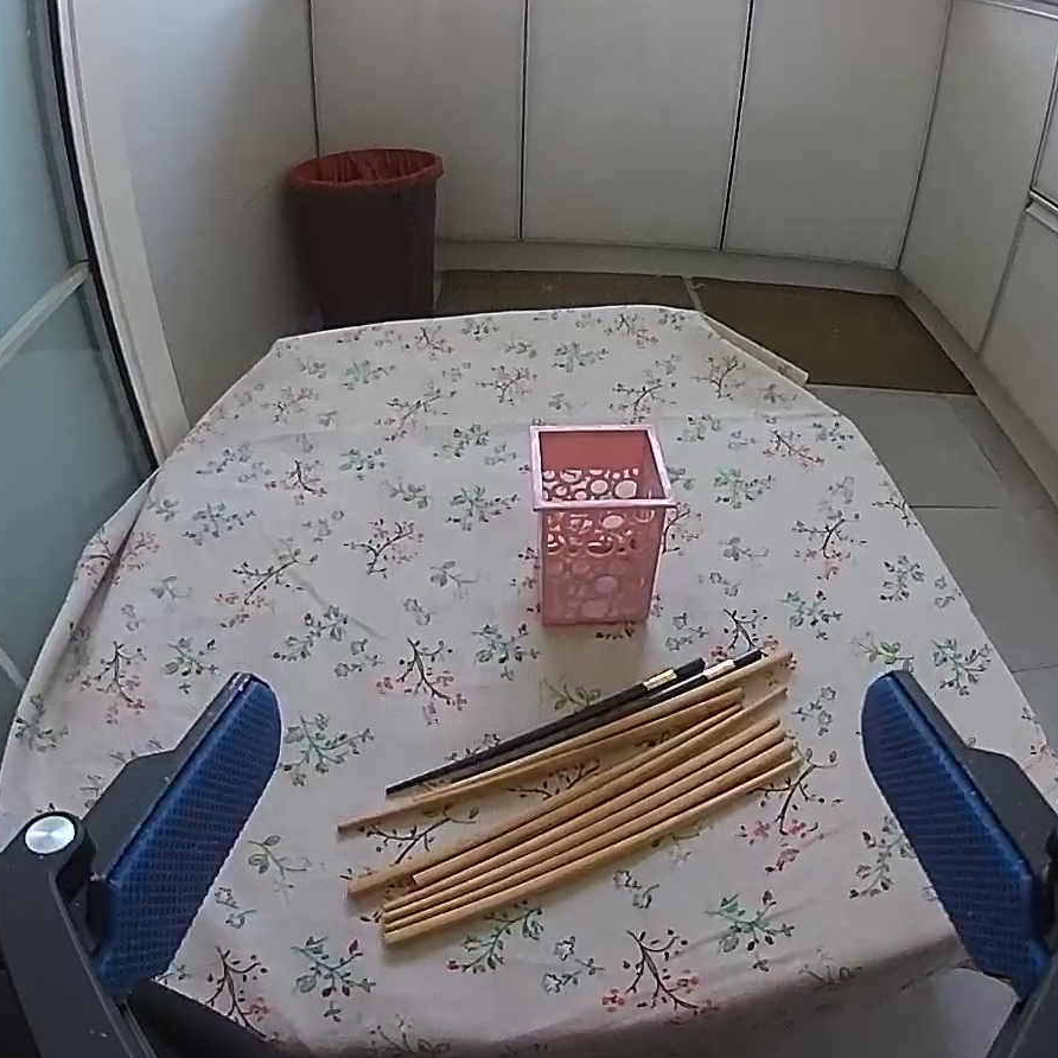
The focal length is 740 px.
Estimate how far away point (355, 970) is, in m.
0.25
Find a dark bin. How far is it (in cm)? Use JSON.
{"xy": [361, 210], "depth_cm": 107.3}
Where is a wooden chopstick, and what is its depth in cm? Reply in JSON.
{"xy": [572, 868], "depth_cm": 29.9}
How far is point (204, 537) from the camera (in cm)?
45.7
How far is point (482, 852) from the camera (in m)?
0.30
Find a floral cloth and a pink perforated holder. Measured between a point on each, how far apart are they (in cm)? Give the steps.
Floral cloth: at (335, 536), depth ≈ 46.8 cm
Pink perforated holder: at (605, 504), depth ≈ 37.1 cm
Difference across the image ≈ 17.7 cm
Depth difference = 46.8 − 37.1 = 9.7 cm
Straight-line distance = √(difference across the image² + depth difference²) = √(17.7² + 9.7²) = 20.2 cm
